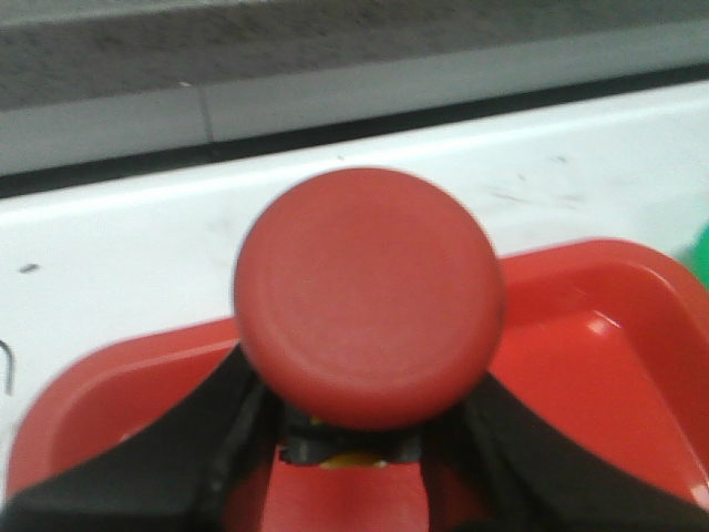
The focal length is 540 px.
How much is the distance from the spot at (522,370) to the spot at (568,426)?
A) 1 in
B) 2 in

A

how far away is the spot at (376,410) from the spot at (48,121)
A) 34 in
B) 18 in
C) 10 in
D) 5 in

C

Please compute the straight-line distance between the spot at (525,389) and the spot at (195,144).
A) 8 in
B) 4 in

A

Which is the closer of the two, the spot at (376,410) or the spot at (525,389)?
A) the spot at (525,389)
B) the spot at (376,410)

B

